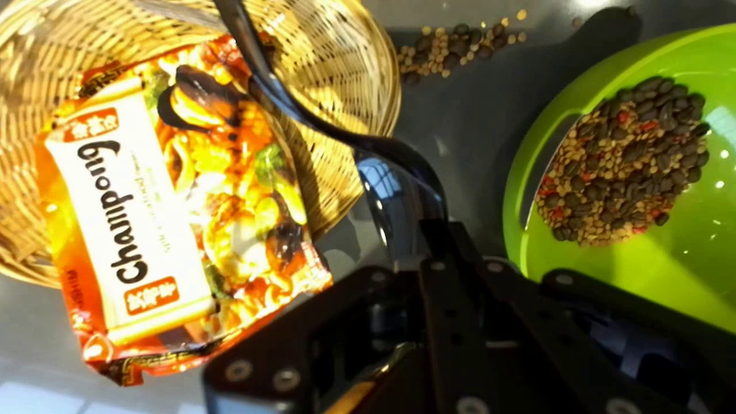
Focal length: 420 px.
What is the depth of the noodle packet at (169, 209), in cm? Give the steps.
Actual size ~ 13.3 cm
Opposite edges: (51, 249), (294, 168)
Size in pixels = sqrt((294 - 51)**2 + (249 - 168)**2) = 256 px
Depth = focal length * actual size / size in pixels = 420 * 13.3 / 256 = 21.8 cm
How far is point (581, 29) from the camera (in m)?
0.265
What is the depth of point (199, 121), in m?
0.219
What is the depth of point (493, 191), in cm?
30.2
